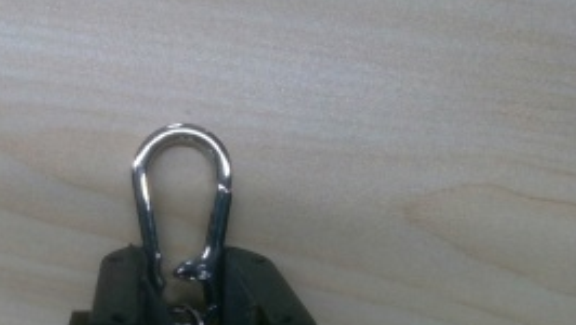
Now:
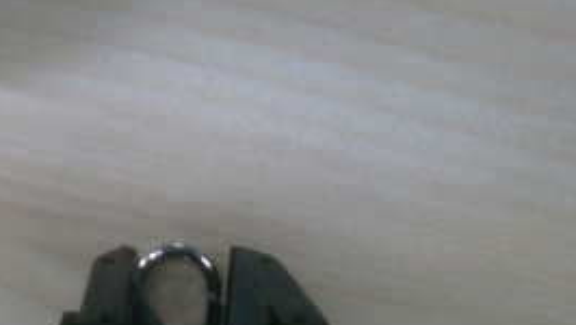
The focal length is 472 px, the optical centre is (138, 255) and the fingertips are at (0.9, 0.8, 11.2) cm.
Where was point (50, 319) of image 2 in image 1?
[6, 221]
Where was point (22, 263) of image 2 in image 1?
out of view
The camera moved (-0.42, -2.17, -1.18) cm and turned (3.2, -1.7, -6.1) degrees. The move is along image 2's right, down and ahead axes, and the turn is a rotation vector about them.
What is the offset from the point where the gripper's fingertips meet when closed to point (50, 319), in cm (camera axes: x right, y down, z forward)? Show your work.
In image 1: (6, 221)
Lens distortion: small
With the camera's turn undone = (6, 221) rotated by (-3.2, 1.7, 6.1) degrees = (24, 235)
Disparity in y = 235 - 319 = -84 px
Pixels from centre = 235 - 255 = -20 px
Depth = (focal length * move down - pixels from centre * move ahead) / disparity = (472 * (-2.17) - (-20) * (-1.18)) / (-84) = (-1024.24 - 23.6) / (-84) = -1047.84 / (-84) = 12.5 cm
Right of the camera = (x - centre x) * depth / focal length = (50 - 138) * 12.5 / 472 = -2.3 cm
Down from the camera = (y - centre y) * depth / focal length = (319 - 255) * 12.5 / 472 = 1.7 cm
From the fingertips = (right, down, depth) - fingertips = (-2.3, 1.7, 12.5) - (0.9, 0.8, 11.2) = (-3.2, 0.9, 1.3) cm
Between the fingers? maybe
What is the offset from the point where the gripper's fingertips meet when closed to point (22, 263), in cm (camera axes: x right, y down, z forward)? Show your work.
In image 1: out of view, so can't triangulate
Estimated depth: about 12.4 cm
Right of the camera = (x - centre x) * depth / focal length = (22 - 138) * 12.4 / 472 = -3.0 cm
Down from the camera = (y - centre y) * depth / focal length = (263 - 255) * 12.4 / 472 = 0.2 cm
From the fingertips = (right, down, depth) - fingertips = (-3.0, 0.2, 12.4) - (0.9, 0.8, 11.2) = (-3.9, -0.6, 1.2) cm
Between the fingers? maybe
